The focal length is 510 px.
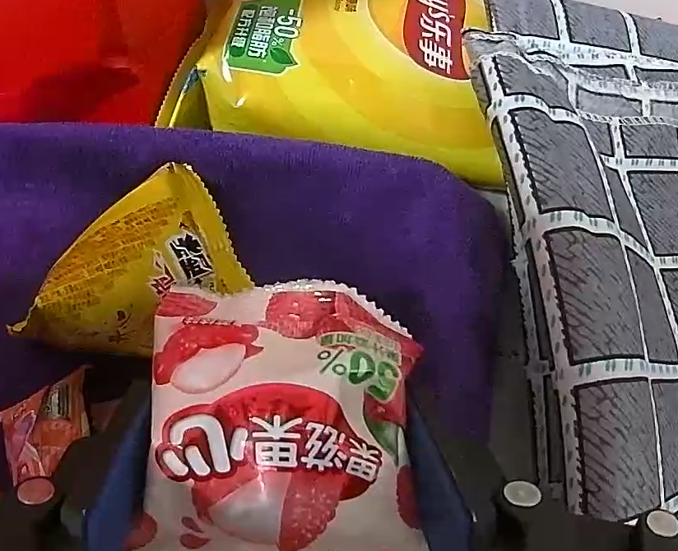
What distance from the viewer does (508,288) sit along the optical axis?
178mm

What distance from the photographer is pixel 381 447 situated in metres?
0.097

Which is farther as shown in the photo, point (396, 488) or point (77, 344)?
point (77, 344)

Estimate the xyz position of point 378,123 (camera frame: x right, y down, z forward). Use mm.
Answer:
(15, -56, 182)

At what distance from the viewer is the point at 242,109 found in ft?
0.588

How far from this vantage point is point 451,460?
0.288 ft

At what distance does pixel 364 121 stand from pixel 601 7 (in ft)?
0.437

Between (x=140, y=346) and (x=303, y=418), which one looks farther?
(x=140, y=346)

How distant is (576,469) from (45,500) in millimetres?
117

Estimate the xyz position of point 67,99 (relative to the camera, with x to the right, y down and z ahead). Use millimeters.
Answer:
(-100, -66, 162)

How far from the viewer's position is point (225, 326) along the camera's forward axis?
0.111 meters

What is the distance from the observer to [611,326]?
12.2 centimetres

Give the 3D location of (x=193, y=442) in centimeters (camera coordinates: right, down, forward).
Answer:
(-2.8, 3.3, 9.2)

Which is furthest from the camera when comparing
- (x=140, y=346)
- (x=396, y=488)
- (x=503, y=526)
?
(x=140, y=346)

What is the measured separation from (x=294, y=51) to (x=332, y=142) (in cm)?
3.9

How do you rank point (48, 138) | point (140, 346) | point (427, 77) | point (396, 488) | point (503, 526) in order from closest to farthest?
point (503, 526) → point (396, 488) → point (140, 346) → point (48, 138) → point (427, 77)

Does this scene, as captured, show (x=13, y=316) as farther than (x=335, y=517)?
Yes

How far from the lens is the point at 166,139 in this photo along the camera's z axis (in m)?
0.170

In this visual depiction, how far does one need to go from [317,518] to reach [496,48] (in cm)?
16.0

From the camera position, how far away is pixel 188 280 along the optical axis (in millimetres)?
145

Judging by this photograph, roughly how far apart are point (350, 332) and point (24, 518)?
76mm

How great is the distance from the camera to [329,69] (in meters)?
0.182

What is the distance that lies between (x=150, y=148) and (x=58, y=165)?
4.2 cm
